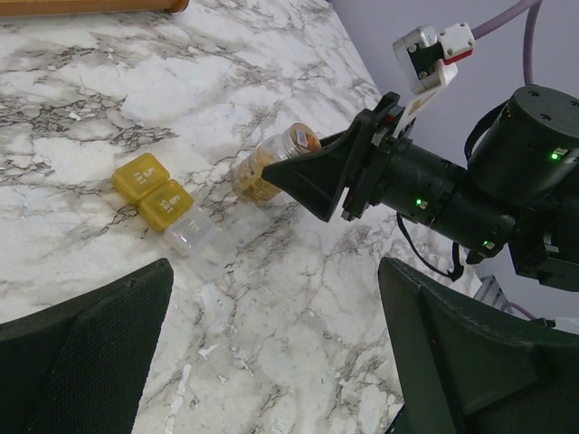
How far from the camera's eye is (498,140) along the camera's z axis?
23.0cm

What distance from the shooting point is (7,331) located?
2.94 inches

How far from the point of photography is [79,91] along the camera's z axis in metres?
0.303

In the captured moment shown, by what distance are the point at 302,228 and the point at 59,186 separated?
250 millimetres

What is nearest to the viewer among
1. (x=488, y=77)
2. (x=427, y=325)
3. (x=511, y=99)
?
(x=427, y=325)

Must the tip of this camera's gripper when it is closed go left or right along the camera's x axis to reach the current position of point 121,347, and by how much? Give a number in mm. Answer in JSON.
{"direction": "left", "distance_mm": 43}

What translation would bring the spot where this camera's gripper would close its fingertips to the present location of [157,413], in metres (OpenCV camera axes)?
(-0.087, 0.116, 0.097)

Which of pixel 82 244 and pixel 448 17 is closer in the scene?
pixel 82 244

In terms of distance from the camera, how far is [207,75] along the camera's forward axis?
422 millimetres

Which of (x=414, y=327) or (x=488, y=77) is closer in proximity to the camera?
(x=414, y=327)

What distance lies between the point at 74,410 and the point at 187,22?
18.40 inches

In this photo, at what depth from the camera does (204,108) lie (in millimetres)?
397

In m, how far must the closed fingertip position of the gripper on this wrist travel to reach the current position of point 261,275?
0.211

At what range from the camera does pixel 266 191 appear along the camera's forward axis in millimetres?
364

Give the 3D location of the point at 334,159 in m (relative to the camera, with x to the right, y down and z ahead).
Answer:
(0.034, -0.051, 0.291)

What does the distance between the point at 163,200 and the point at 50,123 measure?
10.5 centimetres

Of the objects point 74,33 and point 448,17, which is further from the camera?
point 448,17

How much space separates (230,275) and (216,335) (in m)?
0.057

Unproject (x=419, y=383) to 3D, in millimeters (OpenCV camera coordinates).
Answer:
(38, 49, 105)

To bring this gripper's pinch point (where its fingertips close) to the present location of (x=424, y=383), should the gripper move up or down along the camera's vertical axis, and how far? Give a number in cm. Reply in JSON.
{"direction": "down", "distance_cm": 2.8}

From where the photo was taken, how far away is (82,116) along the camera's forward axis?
0.296 m

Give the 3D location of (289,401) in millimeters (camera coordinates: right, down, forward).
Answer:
(-3, 163, 319)

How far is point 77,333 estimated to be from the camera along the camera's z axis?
81 mm

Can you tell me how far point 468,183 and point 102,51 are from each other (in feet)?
1.145

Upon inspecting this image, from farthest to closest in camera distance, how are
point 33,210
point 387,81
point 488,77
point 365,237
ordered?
point 387,81, point 488,77, point 365,237, point 33,210

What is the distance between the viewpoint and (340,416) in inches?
13.84

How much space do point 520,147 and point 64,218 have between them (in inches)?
12.34
